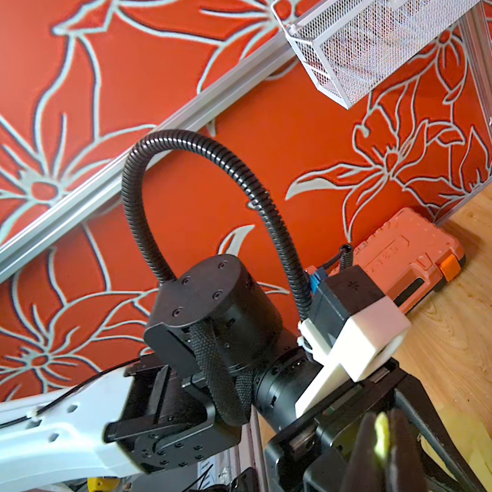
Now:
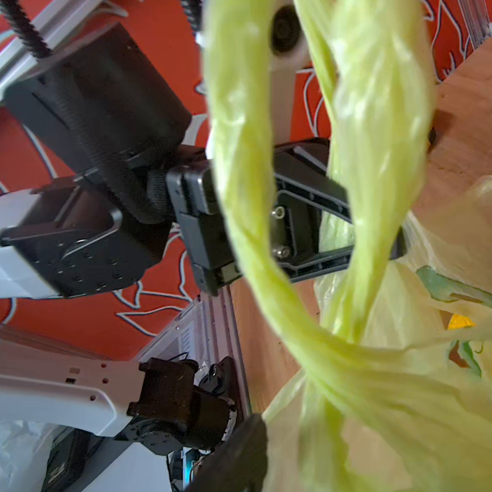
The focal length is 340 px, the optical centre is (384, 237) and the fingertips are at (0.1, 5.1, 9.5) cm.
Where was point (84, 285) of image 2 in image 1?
[168, 465]
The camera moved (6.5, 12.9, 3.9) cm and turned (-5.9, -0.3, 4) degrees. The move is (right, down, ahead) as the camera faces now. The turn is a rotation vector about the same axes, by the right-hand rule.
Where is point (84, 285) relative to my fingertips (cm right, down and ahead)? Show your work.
In image 1: (168, 465)
Lens distortion: small
Without the rotation = (168, 465) rotated by (5.9, 0.3, -4) degrees = (198, 430)
Disparity in y = 430 - 285 = 145 px
Pixels from centre = 430 - 237 = 193 px
Depth = (focal length * move down - pixels from centre * move ahead) / disparity = (340 * 12.9 - 193 * 3.9) / 145 = (4386 - 752.7) / 145 = 3633.3 / 145 = 25.1 cm
Right of the camera ~ -22.2 cm
Down from the camera ~ 3.3 cm
Offset = (right, down, depth) - fingertips = (-22.2, 3.3, 25.1) - (0.1, 5.1, 9.5) = (-22.3, -1.8, 15.6) cm
Between the fingers? no
